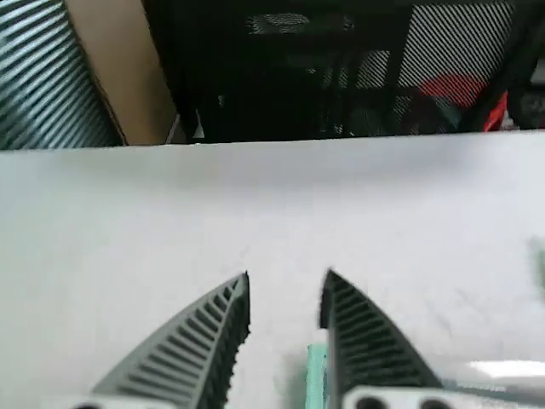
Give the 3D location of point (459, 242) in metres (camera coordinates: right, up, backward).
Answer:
(0.164, -0.032, -0.338)

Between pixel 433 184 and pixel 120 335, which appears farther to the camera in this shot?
pixel 433 184

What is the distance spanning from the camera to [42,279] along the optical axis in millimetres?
321

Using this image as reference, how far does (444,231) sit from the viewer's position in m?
0.349

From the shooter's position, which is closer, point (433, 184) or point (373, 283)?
point (373, 283)

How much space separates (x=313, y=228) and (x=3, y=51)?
807mm

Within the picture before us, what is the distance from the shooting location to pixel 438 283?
1.002 ft

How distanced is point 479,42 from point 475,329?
1.254ft

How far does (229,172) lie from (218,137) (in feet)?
0.693

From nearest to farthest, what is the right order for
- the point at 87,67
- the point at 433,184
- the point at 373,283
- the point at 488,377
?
the point at 488,377, the point at 373,283, the point at 433,184, the point at 87,67

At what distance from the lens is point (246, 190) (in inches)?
15.57

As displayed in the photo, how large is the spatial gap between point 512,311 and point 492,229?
0.293ft

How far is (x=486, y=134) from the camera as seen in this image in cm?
47.5

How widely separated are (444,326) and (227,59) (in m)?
0.406

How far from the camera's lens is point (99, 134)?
1097mm

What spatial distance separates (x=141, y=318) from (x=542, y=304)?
299 millimetres

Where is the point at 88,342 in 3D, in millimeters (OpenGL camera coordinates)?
(-131, -98, -276)

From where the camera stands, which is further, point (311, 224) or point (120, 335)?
point (311, 224)

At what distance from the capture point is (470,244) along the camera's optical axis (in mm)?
335

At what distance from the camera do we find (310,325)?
27.7 centimetres

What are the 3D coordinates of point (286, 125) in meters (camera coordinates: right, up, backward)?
(0.022, 0.124, -0.595)

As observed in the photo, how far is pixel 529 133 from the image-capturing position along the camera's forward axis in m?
0.476

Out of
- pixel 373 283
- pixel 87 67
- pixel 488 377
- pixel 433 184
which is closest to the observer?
pixel 488 377
